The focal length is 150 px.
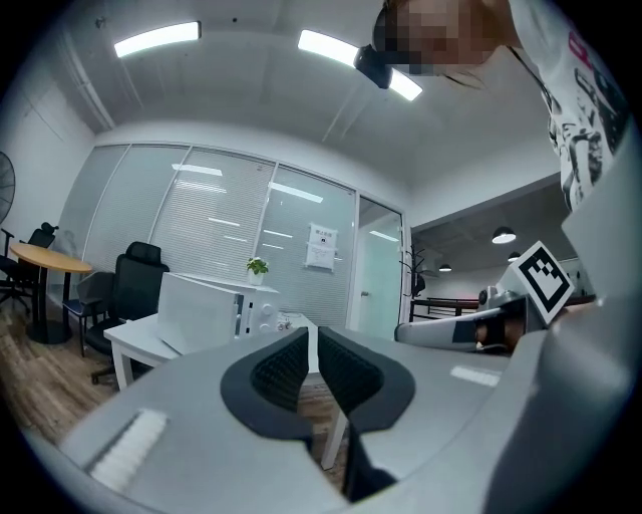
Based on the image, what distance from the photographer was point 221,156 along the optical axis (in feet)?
4.47

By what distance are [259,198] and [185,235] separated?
0.82 metres

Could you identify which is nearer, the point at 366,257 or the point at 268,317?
the point at 268,317

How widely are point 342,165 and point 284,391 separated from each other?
2334 millimetres

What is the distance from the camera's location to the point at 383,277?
1978 mm

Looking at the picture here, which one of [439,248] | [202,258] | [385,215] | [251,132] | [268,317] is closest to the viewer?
[268,317]

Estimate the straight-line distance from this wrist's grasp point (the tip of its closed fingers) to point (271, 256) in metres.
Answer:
1.40

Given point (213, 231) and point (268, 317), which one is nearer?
point (268, 317)

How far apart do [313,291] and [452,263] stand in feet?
10.54

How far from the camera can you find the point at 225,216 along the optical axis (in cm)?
131.2

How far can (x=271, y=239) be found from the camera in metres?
1.45

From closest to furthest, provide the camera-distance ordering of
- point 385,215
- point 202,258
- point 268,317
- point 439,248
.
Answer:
point 268,317
point 202,258
point 385,215
point 439,248

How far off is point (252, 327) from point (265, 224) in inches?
44.63

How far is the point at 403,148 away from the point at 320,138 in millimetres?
1400

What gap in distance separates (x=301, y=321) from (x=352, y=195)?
1651 mm

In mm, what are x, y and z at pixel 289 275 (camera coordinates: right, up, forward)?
(-287, -207, 1472)

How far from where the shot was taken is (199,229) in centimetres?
120.2

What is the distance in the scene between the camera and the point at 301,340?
99 millimetres

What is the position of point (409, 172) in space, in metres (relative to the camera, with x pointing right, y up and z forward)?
(1.770, 1.601, 2.458)

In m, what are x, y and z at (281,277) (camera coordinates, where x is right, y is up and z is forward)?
(-0.361, -0.224, 1.441)

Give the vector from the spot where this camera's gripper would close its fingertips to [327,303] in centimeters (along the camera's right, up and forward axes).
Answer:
(8.9, -47.2, 146.1)

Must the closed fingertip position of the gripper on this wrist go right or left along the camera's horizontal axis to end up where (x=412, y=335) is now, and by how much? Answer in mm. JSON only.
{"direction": "right", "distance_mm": 82}

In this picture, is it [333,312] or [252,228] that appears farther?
[333,312]

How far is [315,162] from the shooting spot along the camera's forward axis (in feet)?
5.87

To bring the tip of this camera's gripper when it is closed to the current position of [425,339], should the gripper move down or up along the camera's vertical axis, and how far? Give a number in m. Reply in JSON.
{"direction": "down", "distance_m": 0.024}

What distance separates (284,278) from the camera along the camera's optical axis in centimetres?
145.0

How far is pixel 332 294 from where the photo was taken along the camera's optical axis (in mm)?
1606
